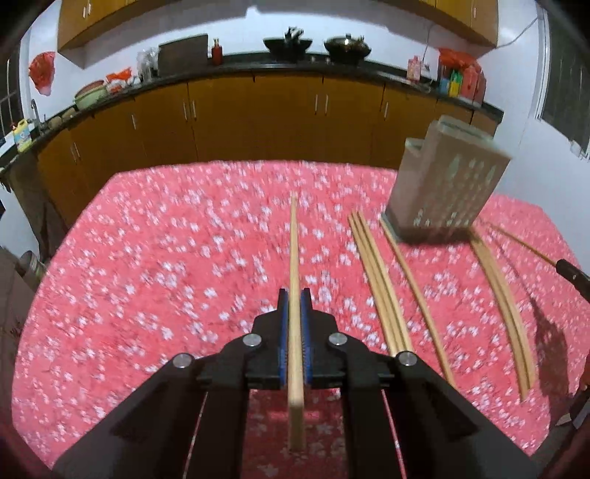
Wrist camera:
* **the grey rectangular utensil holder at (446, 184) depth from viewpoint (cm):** 18.5
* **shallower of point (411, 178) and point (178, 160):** point (411, 178)
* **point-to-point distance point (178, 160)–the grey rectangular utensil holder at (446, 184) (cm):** 147.8
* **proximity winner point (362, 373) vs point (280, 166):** point (362, 373)
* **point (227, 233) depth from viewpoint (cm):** 24.0
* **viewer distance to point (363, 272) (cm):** 21.3
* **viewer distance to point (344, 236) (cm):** 24.7
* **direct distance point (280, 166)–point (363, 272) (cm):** 21.6
